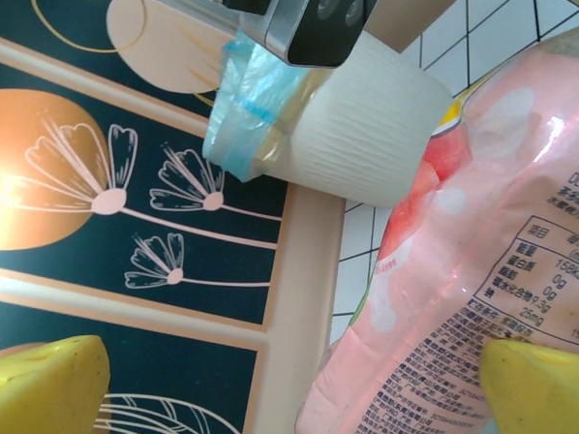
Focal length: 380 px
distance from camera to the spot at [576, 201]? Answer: Roughly 7.5 cm.
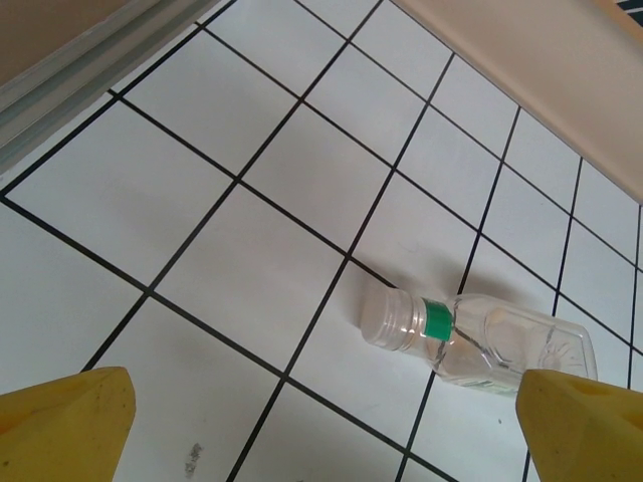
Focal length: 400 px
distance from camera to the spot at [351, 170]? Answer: Roughly 33.2 cm.
